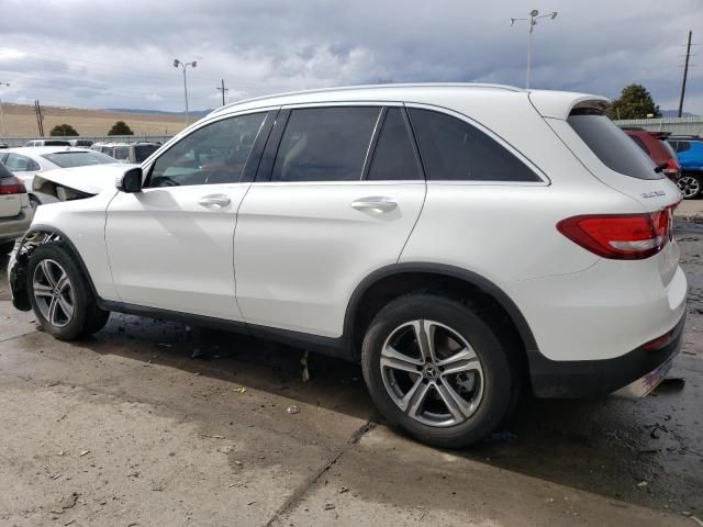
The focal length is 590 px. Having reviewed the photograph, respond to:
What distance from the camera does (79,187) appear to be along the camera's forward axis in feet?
15.6

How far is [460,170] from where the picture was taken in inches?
116

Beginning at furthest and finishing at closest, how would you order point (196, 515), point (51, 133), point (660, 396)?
point (51, 133) > point (660, 396) > point (196, 515)

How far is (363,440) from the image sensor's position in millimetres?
3260

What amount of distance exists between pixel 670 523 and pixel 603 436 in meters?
0.78

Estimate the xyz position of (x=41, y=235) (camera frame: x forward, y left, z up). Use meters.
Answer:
(4.82, 2.55, 0.23)

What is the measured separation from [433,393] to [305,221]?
3.88 feet

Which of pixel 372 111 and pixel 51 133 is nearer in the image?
pixel 372 111

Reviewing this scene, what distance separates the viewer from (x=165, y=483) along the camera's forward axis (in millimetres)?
2854

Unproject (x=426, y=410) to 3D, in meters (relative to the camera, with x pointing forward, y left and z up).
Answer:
(3.23, -0.41, -0.81)

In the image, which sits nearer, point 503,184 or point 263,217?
point 503,184

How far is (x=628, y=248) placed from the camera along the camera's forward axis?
256 centimetres

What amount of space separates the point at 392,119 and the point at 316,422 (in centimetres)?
180

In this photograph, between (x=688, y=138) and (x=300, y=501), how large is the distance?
16.3 meters

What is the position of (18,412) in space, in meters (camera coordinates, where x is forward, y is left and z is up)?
(3.62, 2.06, -0.92)

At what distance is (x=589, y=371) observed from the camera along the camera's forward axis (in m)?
2.69

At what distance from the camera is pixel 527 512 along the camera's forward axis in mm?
2619

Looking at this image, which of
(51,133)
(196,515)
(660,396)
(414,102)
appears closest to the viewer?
(196,515)

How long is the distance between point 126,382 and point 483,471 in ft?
8.16

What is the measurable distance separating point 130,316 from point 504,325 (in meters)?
3.97

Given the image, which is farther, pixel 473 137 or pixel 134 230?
pixel 134 230

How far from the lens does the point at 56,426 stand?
3428 millimetres

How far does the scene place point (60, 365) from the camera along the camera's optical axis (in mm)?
4371
